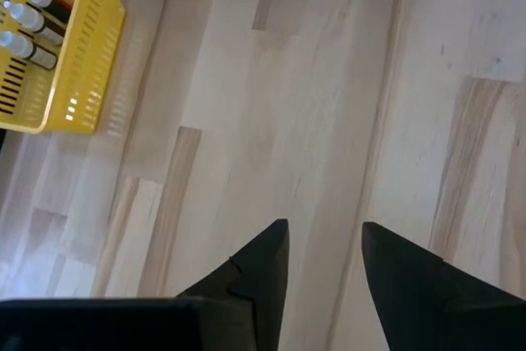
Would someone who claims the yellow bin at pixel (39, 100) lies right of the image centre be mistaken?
Yes.
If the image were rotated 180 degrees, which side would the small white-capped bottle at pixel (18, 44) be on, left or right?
Right.
